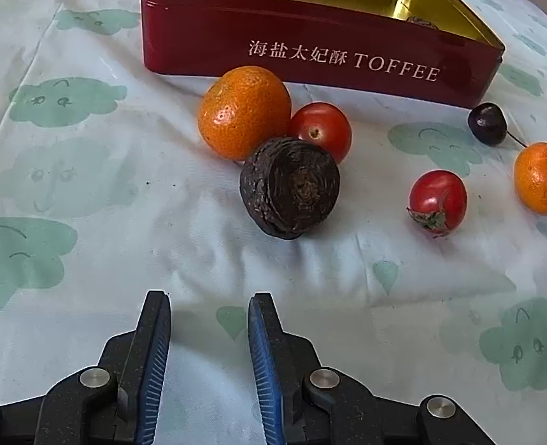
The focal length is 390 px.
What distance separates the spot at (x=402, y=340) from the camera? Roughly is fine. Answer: The camera is 14 cm from the spot at (x=402, y=340).
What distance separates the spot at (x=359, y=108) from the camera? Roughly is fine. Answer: The camera is 22 cm from the spot at (x=359, y=108).
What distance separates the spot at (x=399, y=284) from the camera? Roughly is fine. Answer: The camera is 15 cm from the spot at (x=399, y=284).
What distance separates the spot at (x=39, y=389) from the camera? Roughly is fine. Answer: The camera is 10 cm from the spot at (x=39, y=389).
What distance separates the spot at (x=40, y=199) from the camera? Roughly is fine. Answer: The camera is 14 cm from the spot at (x=40, y=199).
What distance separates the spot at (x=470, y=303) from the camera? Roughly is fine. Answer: The camera is 16 cm from the spot at (x=470, y=303).
